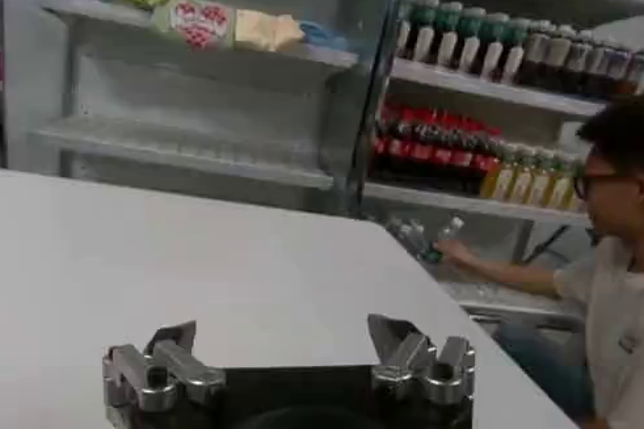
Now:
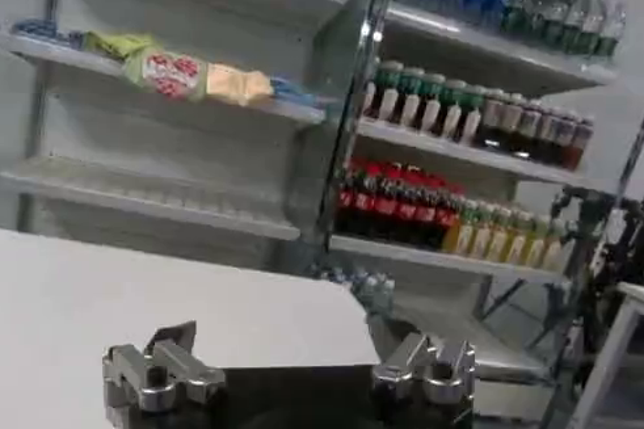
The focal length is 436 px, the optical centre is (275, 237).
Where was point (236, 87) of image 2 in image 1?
[265, 32]
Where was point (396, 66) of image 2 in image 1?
[432, 2]
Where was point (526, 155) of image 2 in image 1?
[574, 92]
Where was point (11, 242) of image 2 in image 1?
[60, 189]
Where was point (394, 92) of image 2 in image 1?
[429, 30]
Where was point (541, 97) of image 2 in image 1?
[594, 27]
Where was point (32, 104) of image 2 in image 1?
[65, 62]
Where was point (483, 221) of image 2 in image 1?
[523, 164]
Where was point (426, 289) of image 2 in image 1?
[463, 237]
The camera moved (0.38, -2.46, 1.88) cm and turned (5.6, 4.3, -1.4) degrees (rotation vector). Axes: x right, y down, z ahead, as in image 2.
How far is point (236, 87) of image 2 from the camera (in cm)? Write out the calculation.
In image 1: (265, 32)
Lens distortion: small
Corrected for the turn = (265, 32) rotated by (-5.6, -4.3, 1.4) degrees = (238, 81)
Disparity in y = 81 − 87 = -6 px, too small to triangulate
Estimated depth ≈ 122.6 cm
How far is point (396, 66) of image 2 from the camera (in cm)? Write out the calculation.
In image 1: (432, 2)
Lens distortion: small
Corrected for the turn = (432, 2) rotated by (-5.6, -4.3, 1.4) degrees = (395, 62)
Disparity in y = 62 − 66 = -4 px, too small to triangulate
Estimated depth ≈ 131.6 cm
